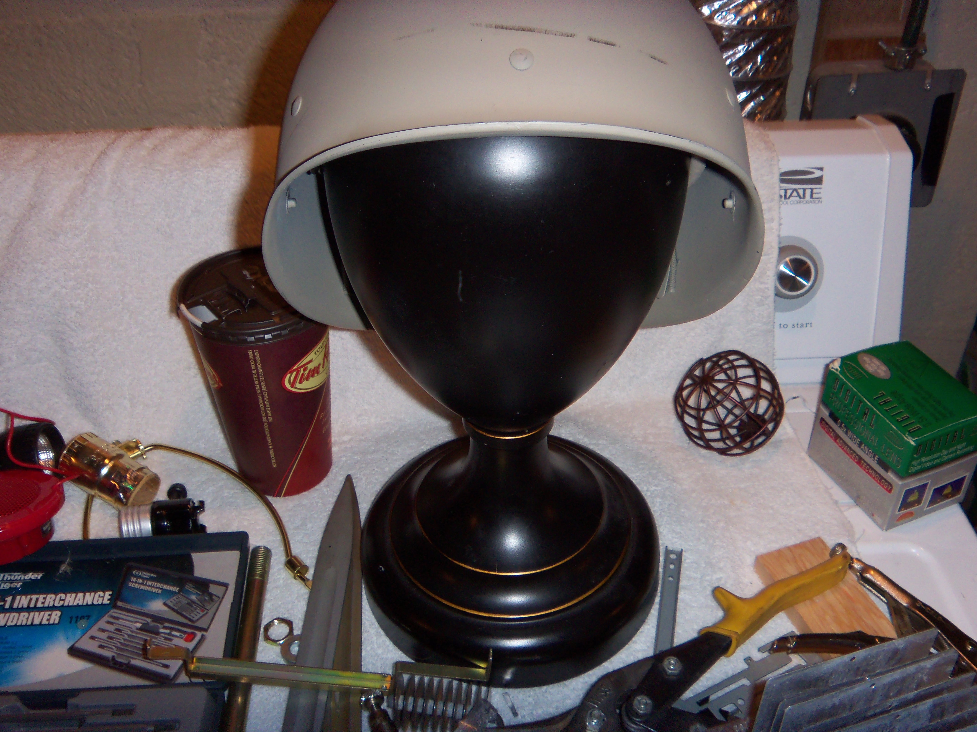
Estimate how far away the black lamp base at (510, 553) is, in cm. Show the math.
Opposite edges: (361, 553), (658, 553)
Actual size ≈ 17.0 cm
Apparent size = 658 − 361 = 297 px
Focal length ≈ 990 px
Distance from the camera = focal length × actual size / apparent size = 990 × 17.0 / 297 = 56.7 cm
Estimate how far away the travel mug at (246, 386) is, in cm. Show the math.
Opposite edges: (227, 251), (314, 486)
Actual size ≈ 15.9 cm
Apparent size = √((314 − 227)² + (486 − 251)²) = 251 px
Distance from the camera = focal length × actual size / apparent size = 990 × 15.9 / 251 = 62.7 cm
